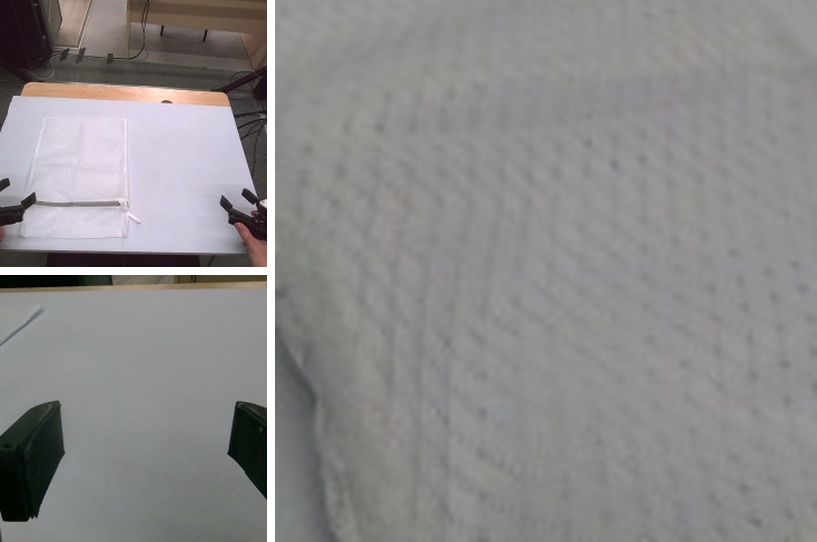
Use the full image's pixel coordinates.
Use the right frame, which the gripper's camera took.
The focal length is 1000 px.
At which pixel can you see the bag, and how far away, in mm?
(658, 272), 210 mm

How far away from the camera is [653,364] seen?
19.4cm

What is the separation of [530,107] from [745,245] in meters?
0.060

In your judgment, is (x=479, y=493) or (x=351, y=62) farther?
(x=351, y=62)

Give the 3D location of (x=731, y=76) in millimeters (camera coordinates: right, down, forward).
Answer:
(49, -51, 260)

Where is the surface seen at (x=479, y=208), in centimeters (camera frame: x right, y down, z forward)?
(-1.4, -1.3, 21.0)

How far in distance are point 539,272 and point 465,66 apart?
65mm

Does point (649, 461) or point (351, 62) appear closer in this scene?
point (649, 461)

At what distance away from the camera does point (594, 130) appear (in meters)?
0.236

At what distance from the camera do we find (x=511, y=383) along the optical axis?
18.3 centimetres

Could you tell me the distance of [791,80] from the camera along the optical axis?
0.264 m

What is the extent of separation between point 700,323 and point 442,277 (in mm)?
53

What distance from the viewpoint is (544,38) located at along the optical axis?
0.255m

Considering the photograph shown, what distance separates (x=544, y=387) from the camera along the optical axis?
18.4cm

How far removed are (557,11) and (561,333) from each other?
10.8 centimetres

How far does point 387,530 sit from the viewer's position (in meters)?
0.158

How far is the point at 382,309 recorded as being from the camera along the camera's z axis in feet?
0.612

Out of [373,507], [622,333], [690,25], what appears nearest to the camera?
[373,507]
